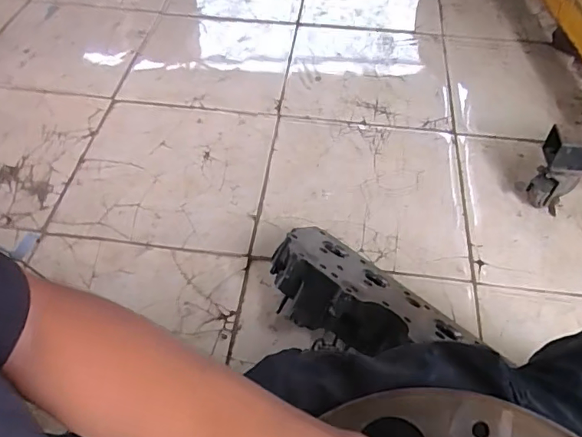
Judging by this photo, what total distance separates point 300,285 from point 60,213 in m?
0.538

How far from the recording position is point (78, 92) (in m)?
1.181

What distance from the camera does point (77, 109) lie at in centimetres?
114.7

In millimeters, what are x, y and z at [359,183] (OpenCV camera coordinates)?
(142, -74, 1070)

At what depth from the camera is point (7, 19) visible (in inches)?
52.68

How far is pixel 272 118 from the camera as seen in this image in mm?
1183

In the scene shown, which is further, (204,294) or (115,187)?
(115,187)

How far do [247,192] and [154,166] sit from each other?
21.5 centimetres

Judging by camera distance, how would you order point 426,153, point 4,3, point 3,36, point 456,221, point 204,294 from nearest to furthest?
1. point 204,294
2. point 456,221
3. point 426,153
4. point 3,36
5. point 4,3

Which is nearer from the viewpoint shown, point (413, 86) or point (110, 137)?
point (110, 137)

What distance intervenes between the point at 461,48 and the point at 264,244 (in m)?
0.816

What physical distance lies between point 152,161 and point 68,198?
190 mm

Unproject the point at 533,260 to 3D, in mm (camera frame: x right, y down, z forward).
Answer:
(444, 78, 943)

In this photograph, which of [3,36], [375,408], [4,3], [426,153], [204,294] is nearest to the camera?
[375,408]

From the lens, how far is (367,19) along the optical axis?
4.803 feet

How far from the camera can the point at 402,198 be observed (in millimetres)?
1055

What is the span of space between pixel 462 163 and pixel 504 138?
0.126 meters

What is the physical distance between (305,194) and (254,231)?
139 mm

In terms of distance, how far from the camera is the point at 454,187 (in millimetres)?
1061

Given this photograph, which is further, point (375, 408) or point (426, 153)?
point (426, 153)

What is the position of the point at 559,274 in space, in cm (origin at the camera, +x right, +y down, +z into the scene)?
(48.2, 10.1, 92.7)

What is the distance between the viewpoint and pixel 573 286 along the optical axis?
909 mm

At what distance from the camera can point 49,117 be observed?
1.152 metres
